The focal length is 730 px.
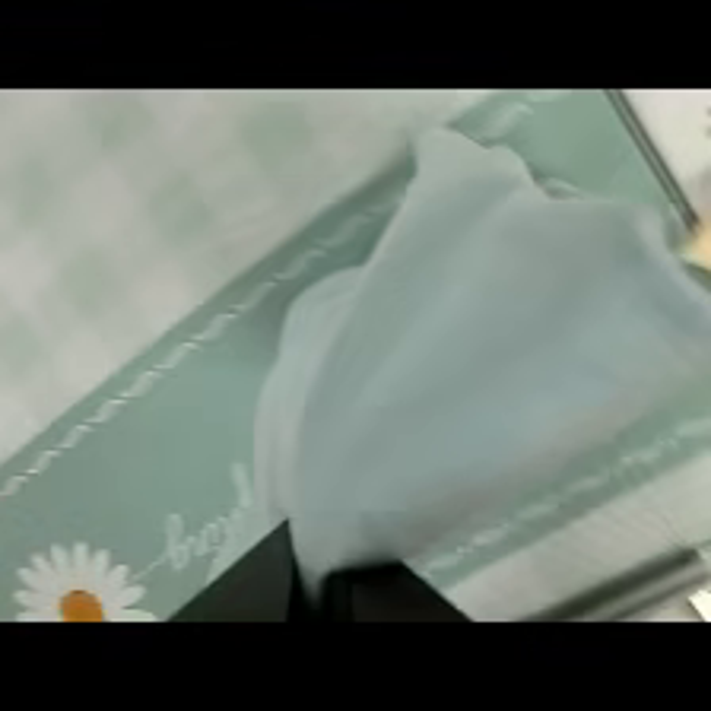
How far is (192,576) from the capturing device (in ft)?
1.855

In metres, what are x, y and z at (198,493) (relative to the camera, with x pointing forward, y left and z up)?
(0.546, 0.083, -0.074)

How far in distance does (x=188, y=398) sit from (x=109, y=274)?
105 mm

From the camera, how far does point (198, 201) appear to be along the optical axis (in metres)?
0.496

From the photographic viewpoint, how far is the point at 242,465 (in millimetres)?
534

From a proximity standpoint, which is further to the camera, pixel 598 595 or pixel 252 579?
pixel 598 595

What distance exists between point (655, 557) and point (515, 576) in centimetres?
9.3

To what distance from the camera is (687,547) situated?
1.605 feet

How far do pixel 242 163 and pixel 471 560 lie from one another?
31.6 cm

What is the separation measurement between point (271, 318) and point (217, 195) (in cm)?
9.1

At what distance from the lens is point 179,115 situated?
1.576ft

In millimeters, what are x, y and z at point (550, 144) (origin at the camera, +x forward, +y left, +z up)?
(447, -148, 154)

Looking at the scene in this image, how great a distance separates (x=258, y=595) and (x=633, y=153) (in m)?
0.407

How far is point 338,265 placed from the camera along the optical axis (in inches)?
19.20

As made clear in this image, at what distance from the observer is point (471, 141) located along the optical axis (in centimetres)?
45.4

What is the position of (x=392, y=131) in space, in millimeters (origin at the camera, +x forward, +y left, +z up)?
(460, -53, 167)

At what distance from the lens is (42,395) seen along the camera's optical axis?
55.5cm

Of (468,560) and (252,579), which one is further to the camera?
(468,560)

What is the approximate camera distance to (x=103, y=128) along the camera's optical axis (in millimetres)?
491

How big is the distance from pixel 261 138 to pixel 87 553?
344mm
